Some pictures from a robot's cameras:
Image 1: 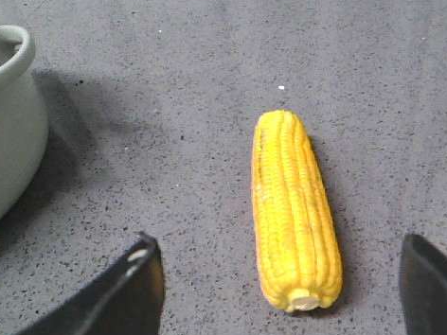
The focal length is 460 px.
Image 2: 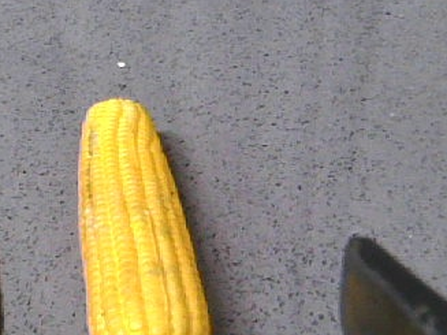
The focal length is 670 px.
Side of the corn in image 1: right.
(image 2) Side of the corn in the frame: left.
